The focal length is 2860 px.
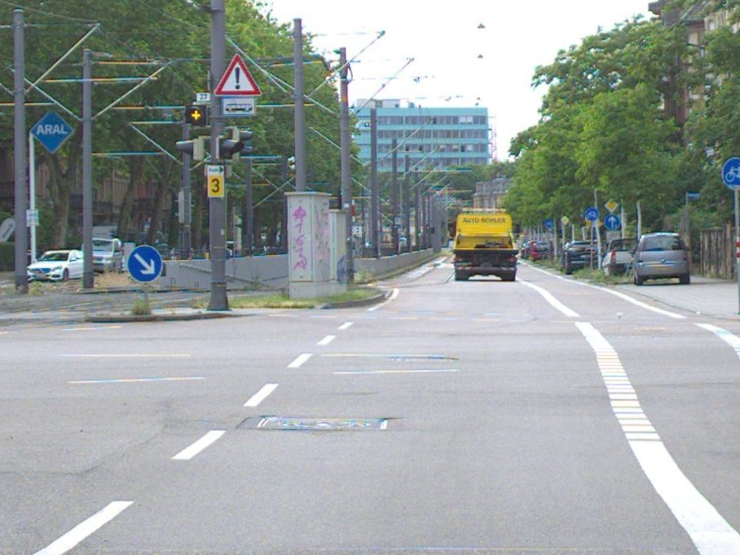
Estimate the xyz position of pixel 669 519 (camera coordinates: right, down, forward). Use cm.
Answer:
(158, 127, 1506)

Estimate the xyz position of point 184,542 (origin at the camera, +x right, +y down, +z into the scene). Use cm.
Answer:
(-89, 126, 1381)

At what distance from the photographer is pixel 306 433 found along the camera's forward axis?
71.3 ft

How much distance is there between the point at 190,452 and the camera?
63.9 feet

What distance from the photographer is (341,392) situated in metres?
26.5

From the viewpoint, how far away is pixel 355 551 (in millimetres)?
13388

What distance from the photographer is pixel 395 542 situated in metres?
13.8

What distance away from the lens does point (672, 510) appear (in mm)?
15742

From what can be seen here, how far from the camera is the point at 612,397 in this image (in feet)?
84.4

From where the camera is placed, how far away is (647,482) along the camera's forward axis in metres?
17.8

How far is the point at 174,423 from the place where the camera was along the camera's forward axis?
72.8ft
